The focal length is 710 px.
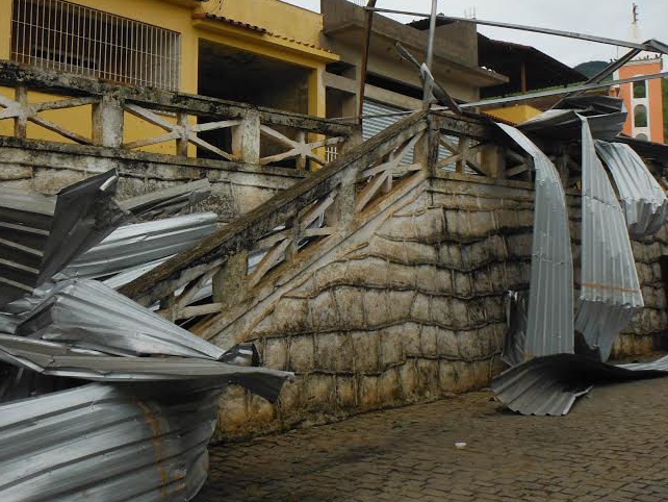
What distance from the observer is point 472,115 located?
27.8 ft

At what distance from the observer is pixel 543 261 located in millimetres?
7795

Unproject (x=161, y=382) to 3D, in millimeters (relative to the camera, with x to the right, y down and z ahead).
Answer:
(-958, 730, 4040)

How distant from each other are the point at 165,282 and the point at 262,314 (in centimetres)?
105

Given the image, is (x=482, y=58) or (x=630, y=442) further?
(x=482, y=58)

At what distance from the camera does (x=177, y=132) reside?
7.53m

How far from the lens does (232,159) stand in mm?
8087

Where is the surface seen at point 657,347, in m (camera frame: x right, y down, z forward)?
(5.12, 1.52, 11.20)

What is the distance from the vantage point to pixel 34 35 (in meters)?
10.9

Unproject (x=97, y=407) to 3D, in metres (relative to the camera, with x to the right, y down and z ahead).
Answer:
(-1.23, 0.81, 3.79)

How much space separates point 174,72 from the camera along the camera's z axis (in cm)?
1248

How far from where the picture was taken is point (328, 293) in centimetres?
674

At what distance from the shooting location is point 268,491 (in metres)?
4.69

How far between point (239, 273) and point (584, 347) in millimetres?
4401

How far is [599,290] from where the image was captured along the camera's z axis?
784 cm

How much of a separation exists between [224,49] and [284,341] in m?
8.95

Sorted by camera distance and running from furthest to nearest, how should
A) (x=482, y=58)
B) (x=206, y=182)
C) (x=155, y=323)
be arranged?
(x=482, y=58) → (x=206, y=182) → (x=155, y=323)

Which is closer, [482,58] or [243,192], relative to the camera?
[243,192]

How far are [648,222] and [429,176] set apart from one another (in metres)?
2.95

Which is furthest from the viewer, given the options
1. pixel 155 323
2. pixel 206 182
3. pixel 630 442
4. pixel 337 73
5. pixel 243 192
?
pixel 337 73

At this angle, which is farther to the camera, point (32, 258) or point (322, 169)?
point (322, 169)

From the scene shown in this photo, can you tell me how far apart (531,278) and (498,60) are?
1760 cm

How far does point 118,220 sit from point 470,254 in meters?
5.31
